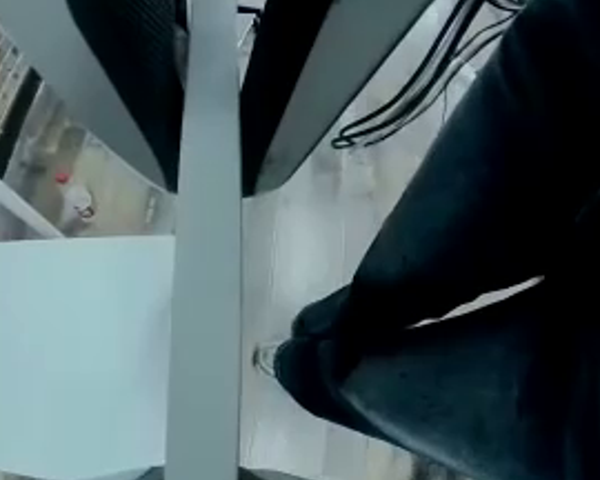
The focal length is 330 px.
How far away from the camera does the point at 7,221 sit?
2.707ft

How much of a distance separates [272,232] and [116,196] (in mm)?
487

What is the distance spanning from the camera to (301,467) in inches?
29.43

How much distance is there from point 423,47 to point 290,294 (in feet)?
4.27

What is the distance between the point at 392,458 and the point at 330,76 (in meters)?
0.97

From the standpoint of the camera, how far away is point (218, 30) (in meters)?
0.12

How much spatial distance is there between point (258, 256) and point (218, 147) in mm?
842

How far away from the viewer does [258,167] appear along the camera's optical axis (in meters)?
0.11

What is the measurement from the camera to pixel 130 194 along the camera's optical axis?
94.1 centimetres

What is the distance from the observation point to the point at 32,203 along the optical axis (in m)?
0.87

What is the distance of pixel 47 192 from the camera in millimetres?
895

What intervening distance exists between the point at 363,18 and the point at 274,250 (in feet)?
2.91

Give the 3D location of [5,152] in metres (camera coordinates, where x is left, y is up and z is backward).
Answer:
(0.995, 0.366, -0.896)

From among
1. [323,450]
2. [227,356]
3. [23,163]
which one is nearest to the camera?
[227,356]

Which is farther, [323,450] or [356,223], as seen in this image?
[356,223]

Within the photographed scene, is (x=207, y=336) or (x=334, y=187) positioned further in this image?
(x=334, y=187)

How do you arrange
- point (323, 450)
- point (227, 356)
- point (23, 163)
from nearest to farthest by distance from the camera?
point (227, 356) < point (323, 450) < point (23, 163)

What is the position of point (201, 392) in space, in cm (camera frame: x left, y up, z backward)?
(2.4, -3.9, -7.7)

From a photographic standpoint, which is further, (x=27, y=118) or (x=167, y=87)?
(x=27, y=118)

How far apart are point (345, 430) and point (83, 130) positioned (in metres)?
1.27

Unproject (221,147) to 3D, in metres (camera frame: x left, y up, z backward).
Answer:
(0.024, 0.030, -0.105)

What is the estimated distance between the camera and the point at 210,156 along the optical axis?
103 mm

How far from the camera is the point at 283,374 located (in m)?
0.74
